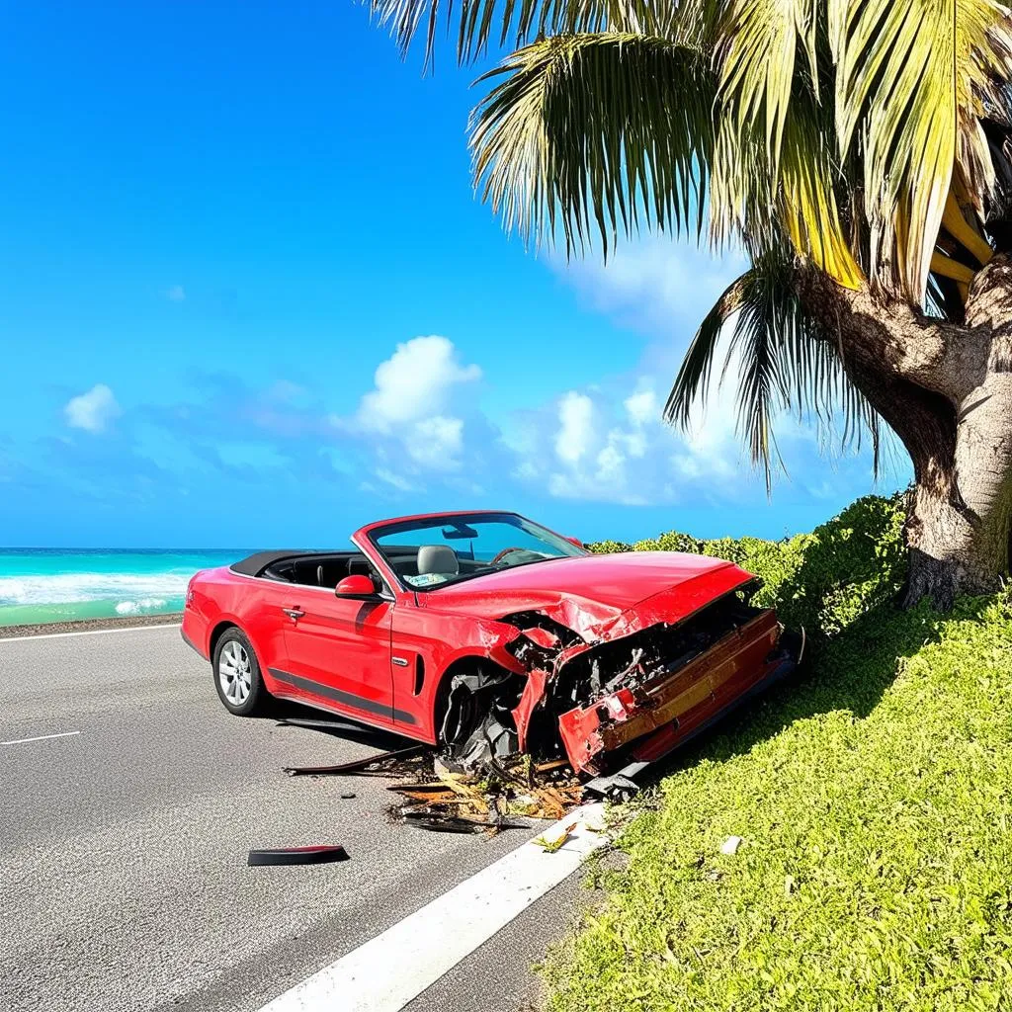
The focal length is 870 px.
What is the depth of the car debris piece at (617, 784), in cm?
494.5
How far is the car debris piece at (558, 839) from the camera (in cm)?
455.5
